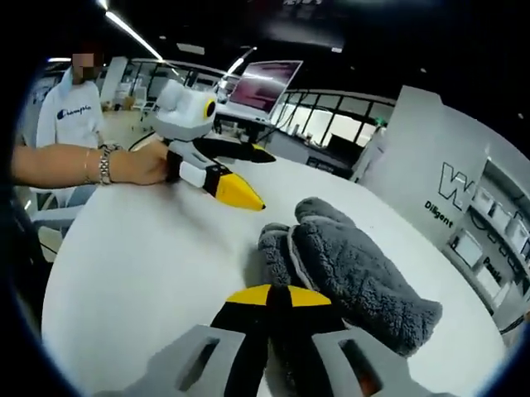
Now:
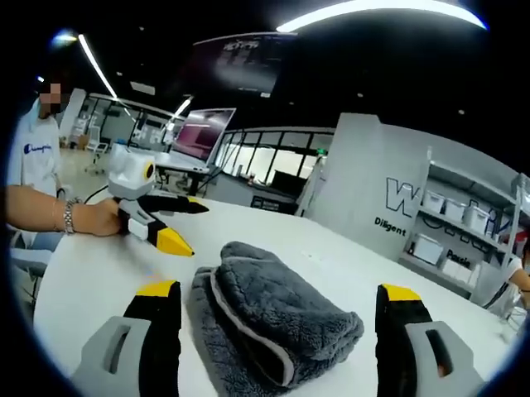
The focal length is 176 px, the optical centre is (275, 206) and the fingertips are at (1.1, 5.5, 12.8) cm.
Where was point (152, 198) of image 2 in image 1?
[210, 142]
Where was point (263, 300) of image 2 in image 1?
[356, 277]
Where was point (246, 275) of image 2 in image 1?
[334, 242]
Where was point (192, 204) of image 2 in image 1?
[257, 152]
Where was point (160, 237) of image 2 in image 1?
[222, 184]
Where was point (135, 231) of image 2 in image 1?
[188, 177]
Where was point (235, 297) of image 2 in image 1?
[322, 269]
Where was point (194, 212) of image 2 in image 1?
[258, 161]
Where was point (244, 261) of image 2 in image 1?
[330, 223]
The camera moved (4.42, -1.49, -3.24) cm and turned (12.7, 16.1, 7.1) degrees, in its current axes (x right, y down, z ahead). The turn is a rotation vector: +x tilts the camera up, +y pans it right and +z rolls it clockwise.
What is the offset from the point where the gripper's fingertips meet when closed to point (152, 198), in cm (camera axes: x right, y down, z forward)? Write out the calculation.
Same point in image 1: (210, 142)
Lens distortion: too large to triangulate
Depth ≈ 24.6 cm
Right of the camera ≈ -20.9 cm
Down from the camera ≈ -1.3 cm
From the fingertips = (right, down, depth) − fingertips = (-20.9, -1.3, 24.6) − (1.1, 5.5, 12.8) = (-22.0, -6.8, 11.8) cm
Between the fingers? no
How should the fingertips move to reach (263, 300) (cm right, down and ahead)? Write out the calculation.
Same point in image 1: (356, 277)
Lens distortion: too large to triangulate
Depth ≈ 13.6 cm
Right of the camera ≈ -1.0 cm
Down from the camera ≈ 8.1 cm
From the fingertips = (right, down, depth) − fingertips = (-1.0, 8.1, 13.6) − (1.1, 5.5, 12.8) = (-2.1, 2.6, 0.8) cm
Between the fingers? no
